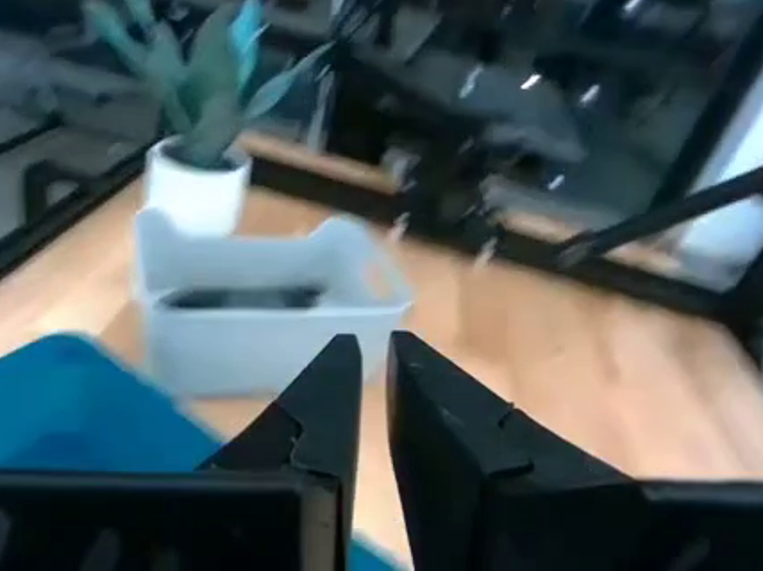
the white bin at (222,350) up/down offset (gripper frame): 5.5 inches down
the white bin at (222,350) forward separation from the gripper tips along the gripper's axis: 9.8 inches
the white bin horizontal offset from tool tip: 2.8 inches left
